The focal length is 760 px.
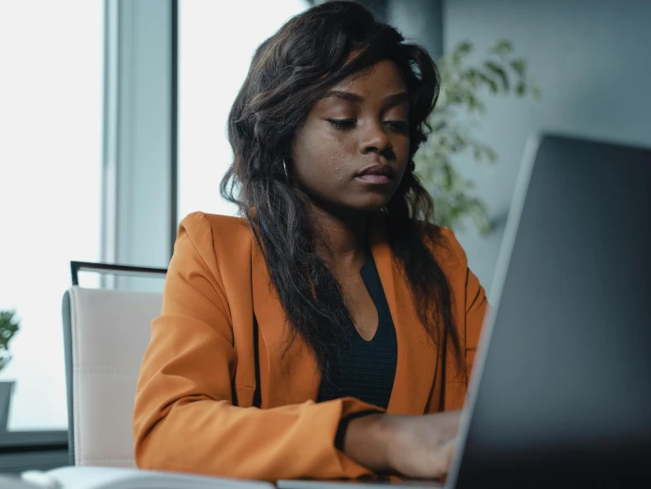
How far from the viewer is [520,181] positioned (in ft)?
1.48

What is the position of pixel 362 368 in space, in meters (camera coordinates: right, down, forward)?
(0.06, 0.20, 1.21)

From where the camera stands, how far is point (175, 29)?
8.17 feet

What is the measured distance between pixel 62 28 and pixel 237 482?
1.95 meters

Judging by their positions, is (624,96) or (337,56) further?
(624,96)

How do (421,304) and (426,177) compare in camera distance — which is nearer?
(421,304)

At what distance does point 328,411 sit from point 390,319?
623 mm

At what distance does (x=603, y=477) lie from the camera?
48 centimetres

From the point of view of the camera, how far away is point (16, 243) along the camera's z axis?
199cm

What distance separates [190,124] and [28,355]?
96 centimetres

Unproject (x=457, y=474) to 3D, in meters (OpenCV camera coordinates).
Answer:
(0.08, 0.13, 0.44)

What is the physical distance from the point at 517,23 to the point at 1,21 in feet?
6.65

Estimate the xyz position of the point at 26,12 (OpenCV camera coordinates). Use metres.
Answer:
(-0.82, -0.64, 2.08)

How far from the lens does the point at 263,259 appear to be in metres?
1.23

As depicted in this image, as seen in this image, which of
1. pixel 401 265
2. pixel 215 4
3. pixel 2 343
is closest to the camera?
pixel 401 265

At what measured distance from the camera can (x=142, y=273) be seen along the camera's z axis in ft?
4.40

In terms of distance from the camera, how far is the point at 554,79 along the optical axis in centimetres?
305

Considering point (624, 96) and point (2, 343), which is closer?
point (2, 343)

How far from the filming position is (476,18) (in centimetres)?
324

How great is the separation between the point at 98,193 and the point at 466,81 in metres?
1.54

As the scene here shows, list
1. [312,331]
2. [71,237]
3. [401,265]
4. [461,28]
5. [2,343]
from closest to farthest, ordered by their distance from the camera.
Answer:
[312,331]
[401,265]
[2,343]
[71,237]
[461,28]

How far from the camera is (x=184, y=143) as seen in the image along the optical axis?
254 centimetres

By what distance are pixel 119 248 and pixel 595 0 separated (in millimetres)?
2051
